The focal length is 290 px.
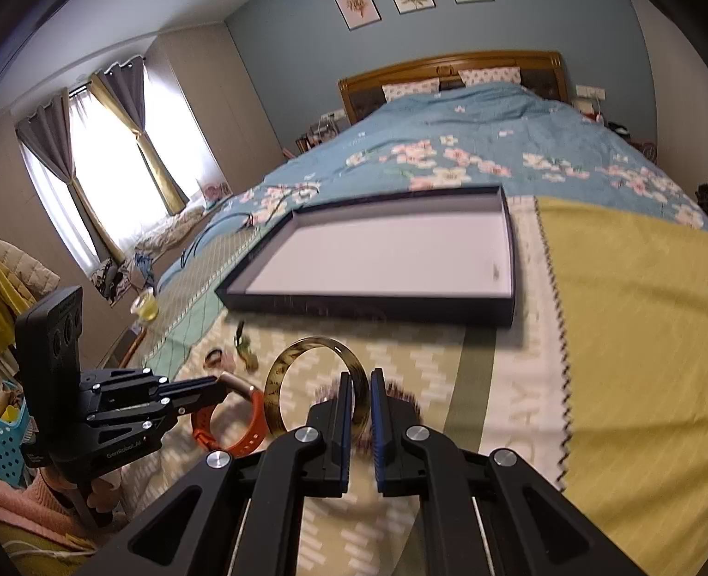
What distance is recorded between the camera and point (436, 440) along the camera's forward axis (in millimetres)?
67

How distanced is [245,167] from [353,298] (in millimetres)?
2717

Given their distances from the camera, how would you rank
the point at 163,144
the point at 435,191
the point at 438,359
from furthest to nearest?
the point at 163,144 → the point at 435,191 → the point at 438,359

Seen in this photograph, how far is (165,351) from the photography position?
298 mm

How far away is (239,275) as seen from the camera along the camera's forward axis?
32.9 cm

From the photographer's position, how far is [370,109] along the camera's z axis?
78.81 inches

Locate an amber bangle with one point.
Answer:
(278,376)

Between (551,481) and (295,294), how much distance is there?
0.746 feet

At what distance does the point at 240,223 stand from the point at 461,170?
27.10 inches

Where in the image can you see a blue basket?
[2, 434]

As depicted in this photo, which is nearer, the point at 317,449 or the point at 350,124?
the point at 317,449

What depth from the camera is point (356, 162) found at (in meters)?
0.808

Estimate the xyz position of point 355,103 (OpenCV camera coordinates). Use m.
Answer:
(0.005, -1.568, 2.044)

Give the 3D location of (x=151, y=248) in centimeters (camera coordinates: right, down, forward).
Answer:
(-157.8, -33.8, 179.8)

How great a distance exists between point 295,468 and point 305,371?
154 mm

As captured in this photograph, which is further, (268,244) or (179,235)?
(179,235)

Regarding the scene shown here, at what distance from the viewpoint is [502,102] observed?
1.229 metres

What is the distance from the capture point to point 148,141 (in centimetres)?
178.0

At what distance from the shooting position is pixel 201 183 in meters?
2.403
